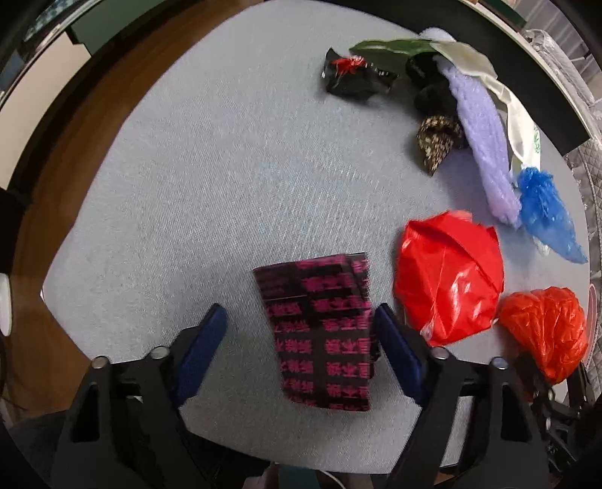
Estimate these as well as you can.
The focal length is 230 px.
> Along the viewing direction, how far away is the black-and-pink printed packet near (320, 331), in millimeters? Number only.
84
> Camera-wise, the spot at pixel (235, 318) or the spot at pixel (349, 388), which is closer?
spot at pixel (349, 388)
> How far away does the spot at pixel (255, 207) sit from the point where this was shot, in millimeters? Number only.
110
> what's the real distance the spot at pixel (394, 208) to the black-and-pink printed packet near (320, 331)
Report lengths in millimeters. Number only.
75
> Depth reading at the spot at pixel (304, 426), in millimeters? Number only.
90
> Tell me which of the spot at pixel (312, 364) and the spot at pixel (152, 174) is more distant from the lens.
spot at pixel (152, 174)
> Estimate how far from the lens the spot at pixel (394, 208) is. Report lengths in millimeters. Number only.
116
